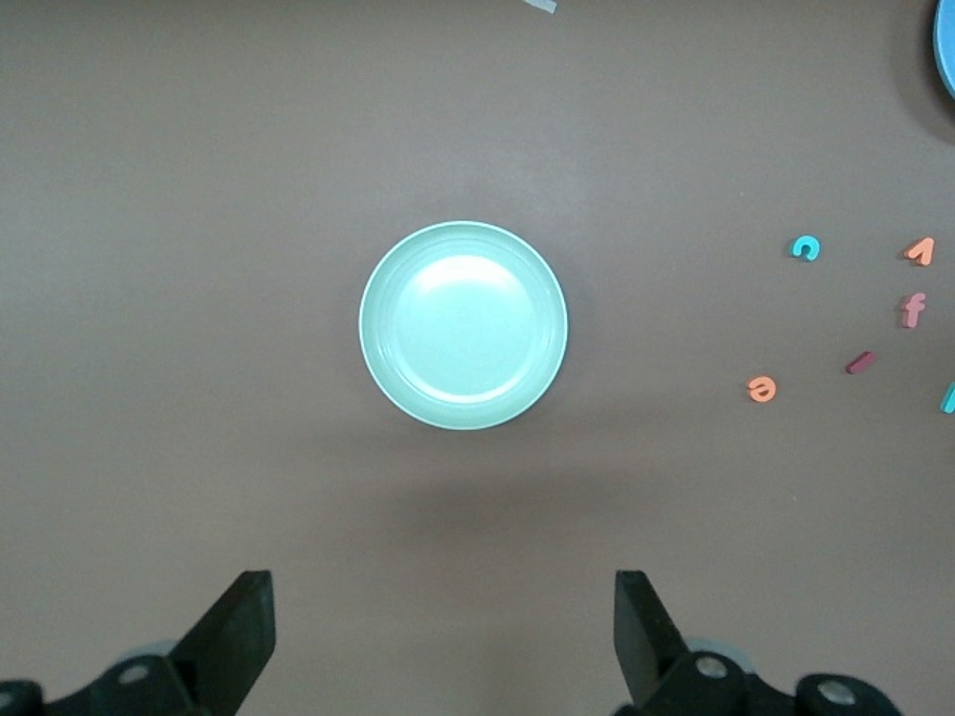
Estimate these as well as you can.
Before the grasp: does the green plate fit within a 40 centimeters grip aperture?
yes

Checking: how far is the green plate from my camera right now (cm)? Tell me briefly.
Roughly 56.6 centimeters.

